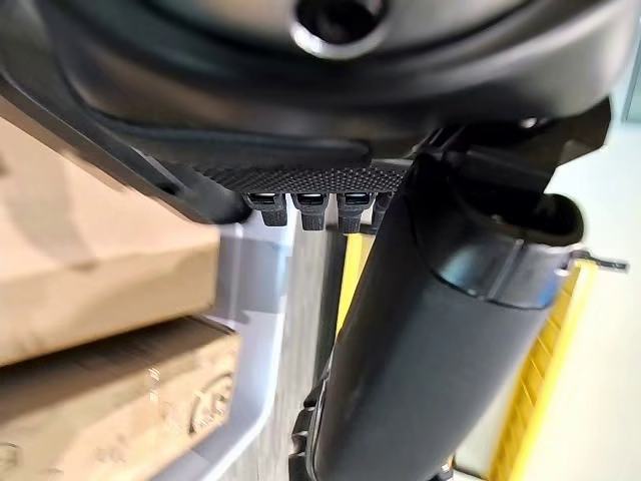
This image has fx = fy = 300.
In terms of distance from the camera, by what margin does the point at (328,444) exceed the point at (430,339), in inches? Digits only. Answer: 1.6
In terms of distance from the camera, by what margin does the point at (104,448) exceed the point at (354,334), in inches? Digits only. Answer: 7.2
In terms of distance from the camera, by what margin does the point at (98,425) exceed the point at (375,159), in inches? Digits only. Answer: 7.6
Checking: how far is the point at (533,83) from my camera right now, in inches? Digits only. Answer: 2.0
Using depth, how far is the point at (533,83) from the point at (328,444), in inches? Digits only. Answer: 4.6
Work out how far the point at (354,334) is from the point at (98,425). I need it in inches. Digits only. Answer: 11.9
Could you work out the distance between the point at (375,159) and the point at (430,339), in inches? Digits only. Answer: 1.6
